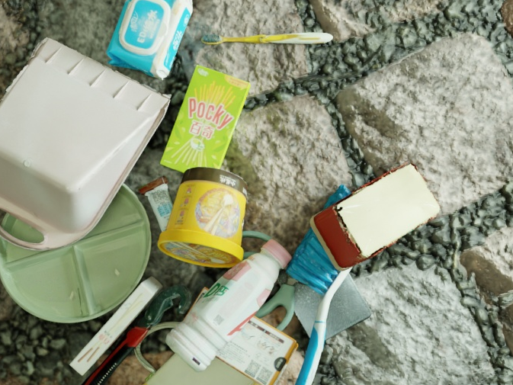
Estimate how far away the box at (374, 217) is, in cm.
92.3
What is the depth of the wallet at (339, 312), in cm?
100.2
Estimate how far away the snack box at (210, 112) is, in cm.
102.4
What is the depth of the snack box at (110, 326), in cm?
100.6
